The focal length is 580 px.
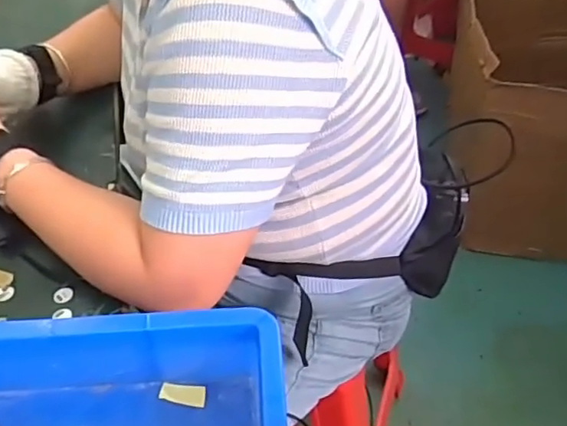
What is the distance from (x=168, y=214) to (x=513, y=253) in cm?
111.0

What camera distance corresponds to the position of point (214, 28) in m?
0.417

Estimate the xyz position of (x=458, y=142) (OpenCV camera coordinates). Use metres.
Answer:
(0.363, -0.143, 1.192)

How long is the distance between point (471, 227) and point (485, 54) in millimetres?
432

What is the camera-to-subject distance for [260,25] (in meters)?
0.422

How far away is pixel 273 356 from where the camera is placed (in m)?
0.385

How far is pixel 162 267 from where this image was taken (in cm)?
47.1

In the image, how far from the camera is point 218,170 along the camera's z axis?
448 millimetres

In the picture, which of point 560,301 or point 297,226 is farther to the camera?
point 560,301

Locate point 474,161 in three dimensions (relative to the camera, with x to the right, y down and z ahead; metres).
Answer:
(0.389, -0.103, 1.168)

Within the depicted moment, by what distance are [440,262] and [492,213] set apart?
27.11 inches

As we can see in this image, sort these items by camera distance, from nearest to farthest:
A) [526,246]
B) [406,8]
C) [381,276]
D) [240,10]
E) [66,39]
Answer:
[240,10] → [381,276] → [66,39] → [526,246] → [406,8]

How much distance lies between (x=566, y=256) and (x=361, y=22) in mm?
1068

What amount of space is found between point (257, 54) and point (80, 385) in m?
0.281

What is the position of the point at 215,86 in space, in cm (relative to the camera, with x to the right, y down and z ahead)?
(-4.9, -9.2, 43.1)

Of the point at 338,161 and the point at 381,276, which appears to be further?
the point at 381,276

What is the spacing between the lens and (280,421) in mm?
356

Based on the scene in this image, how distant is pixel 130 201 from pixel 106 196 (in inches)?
0.93

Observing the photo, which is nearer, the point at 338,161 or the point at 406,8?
the point at 338,161

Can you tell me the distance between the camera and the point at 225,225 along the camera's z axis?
18.44 inches

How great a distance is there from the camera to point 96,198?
0.518 meters

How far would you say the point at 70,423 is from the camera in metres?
0.420

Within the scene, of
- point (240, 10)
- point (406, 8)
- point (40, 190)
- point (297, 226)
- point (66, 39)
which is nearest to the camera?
point (240, 10)
